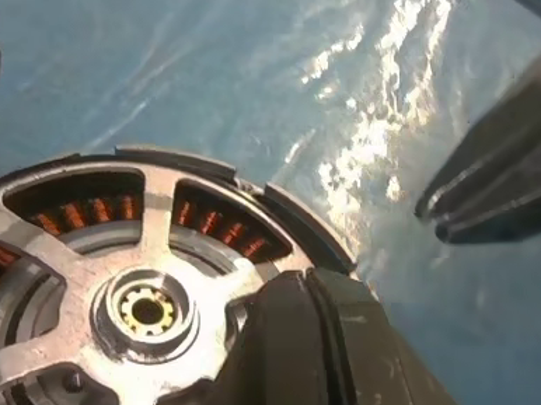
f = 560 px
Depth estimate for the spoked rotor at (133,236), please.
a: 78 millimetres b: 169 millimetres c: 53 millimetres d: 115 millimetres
d

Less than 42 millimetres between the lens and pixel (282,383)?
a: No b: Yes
a

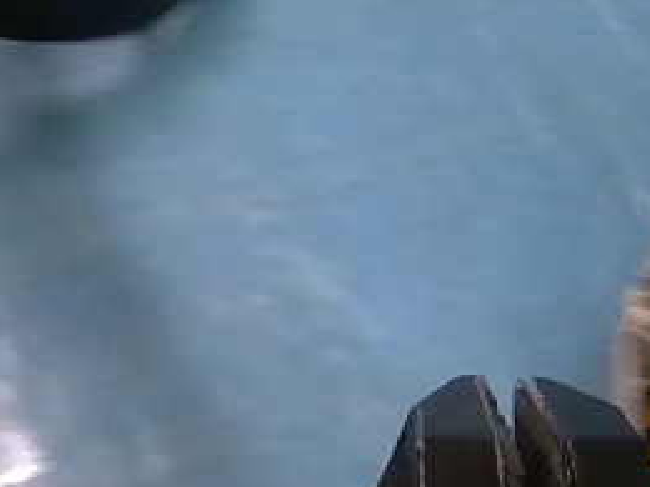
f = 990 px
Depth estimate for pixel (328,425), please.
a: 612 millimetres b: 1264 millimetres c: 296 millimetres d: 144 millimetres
d

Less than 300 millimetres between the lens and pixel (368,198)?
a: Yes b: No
a

